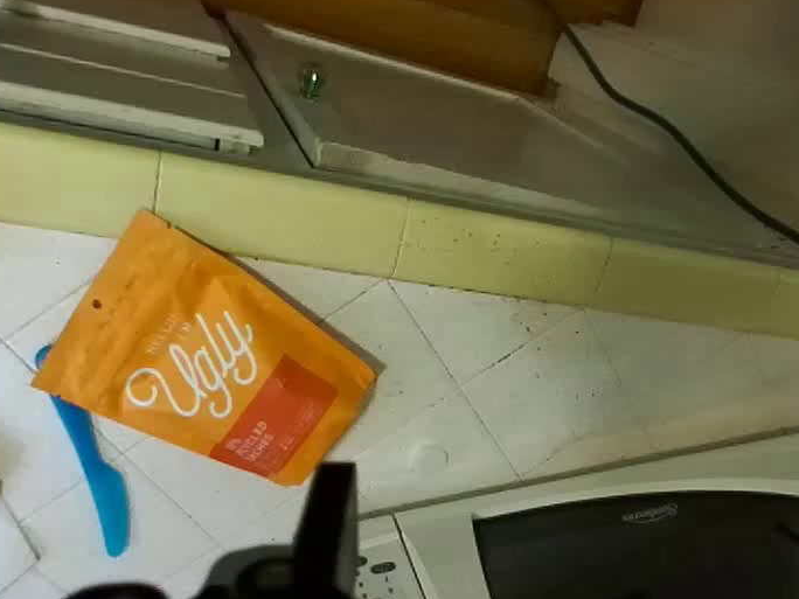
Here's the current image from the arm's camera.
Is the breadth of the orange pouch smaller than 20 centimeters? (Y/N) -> Y
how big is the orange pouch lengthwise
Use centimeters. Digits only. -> 19.1
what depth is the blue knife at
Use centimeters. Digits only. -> 59.3
